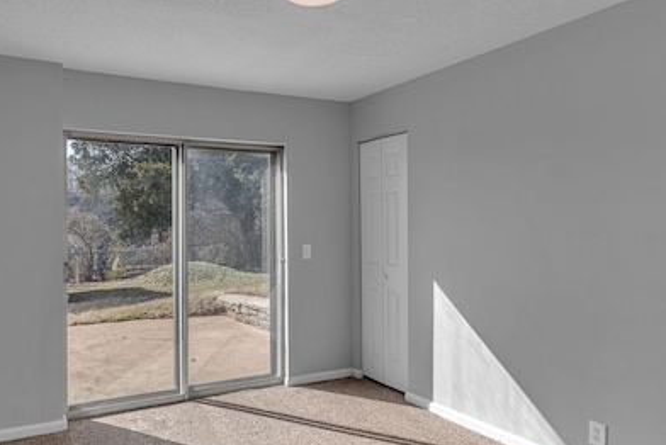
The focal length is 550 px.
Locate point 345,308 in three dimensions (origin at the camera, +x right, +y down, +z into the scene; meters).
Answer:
(0.09, 0.76, 4.97)

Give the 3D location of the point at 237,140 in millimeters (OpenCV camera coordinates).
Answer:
(-783, -661, 4367)

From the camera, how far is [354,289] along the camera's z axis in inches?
196

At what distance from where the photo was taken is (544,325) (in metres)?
3.36

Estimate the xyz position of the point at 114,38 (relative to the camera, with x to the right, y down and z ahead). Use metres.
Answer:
(-1.27, -1.07, 3.05)

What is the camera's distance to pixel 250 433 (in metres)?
3.54

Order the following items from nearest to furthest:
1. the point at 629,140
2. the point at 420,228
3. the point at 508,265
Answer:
the point at 629,140, the point at 508,265, the point at 420,228

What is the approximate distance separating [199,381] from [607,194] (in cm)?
308

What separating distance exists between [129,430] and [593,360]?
2.79 m

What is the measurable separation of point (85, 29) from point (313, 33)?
4.18 feet

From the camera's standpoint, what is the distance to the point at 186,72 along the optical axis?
12.5ft

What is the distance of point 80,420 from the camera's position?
363 cm

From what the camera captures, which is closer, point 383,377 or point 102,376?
point 102,376

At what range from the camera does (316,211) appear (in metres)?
4.79

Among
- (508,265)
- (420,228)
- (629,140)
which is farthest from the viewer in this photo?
(420,228)

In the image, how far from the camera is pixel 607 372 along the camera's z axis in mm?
3068

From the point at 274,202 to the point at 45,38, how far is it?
2.25 meters

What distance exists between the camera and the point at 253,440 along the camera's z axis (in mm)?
3431

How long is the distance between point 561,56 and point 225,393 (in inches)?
130

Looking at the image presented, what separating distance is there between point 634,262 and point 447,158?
1416mm

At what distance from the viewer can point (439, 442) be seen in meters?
3.57

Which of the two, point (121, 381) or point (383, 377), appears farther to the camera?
point (383, 377)

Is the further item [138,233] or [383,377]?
[383,377]
